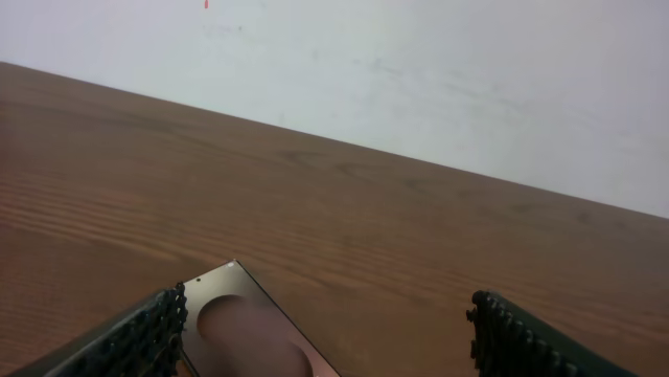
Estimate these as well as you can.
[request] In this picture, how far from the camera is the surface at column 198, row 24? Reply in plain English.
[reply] The distance from the camera to the surface at column 198, row 24 is 52.0 cm.
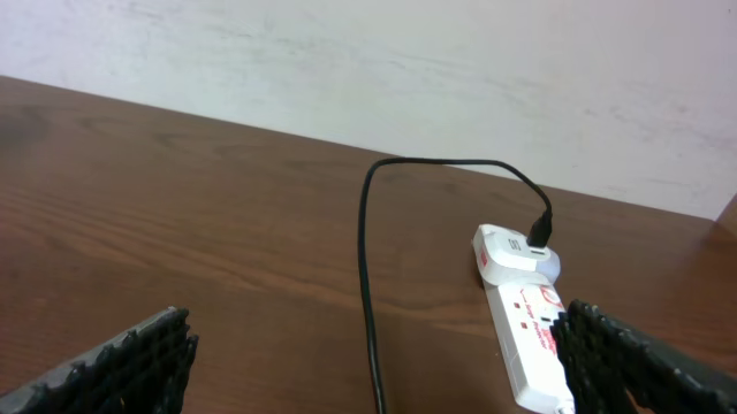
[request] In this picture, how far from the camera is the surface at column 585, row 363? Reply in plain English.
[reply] The distance from the camera to the surface at column 585, row 363 is 8.4 cm.
